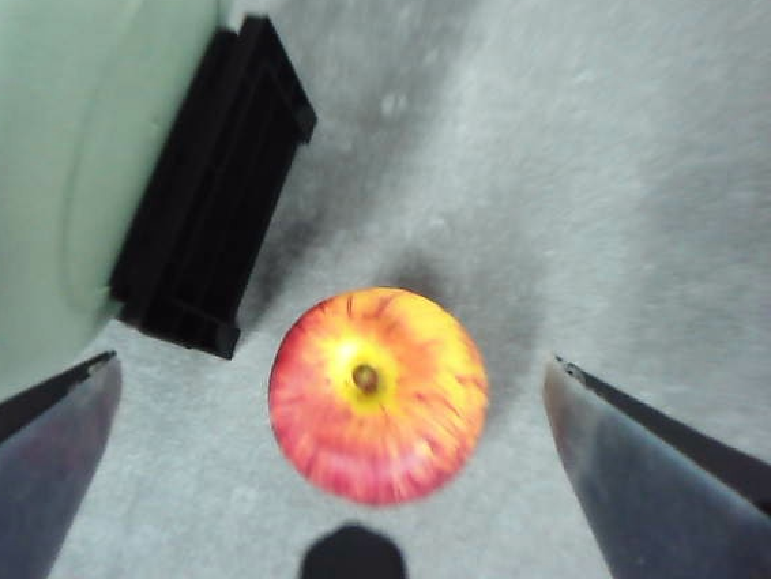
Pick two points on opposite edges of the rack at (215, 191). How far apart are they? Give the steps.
True size ~ 11.9 cm
Edge pixels: (163, 338), (274, 29)
Size in the image = sqrt((274 - 163)**2 + (338 - 29)**2) = 328 px
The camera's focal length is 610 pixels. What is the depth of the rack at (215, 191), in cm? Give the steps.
Depth = focal length * true size / size in the image = 610 * 11.9 / 328 = 22.1 cm
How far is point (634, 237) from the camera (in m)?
0.247
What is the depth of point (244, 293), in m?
0.270
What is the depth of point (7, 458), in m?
0.087
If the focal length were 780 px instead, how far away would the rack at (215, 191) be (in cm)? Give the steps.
Depth = focal length * true size / size in the image = 780 * 11.9 / 328 = 28.3 cm
